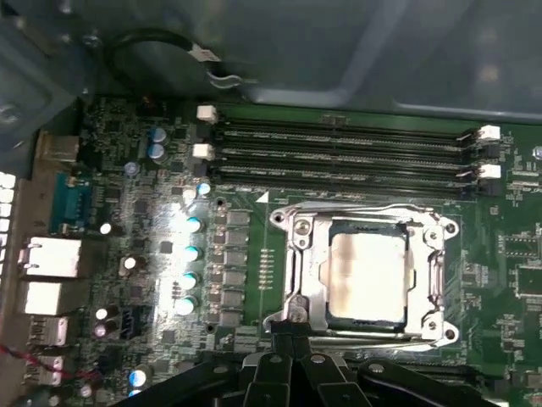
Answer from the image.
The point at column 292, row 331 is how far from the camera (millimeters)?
151
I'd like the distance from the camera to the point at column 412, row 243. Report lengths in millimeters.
177
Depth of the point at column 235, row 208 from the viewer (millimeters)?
185
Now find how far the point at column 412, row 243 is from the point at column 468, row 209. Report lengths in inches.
1.6
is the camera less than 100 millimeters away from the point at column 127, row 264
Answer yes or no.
no
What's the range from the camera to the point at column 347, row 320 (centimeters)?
17.3
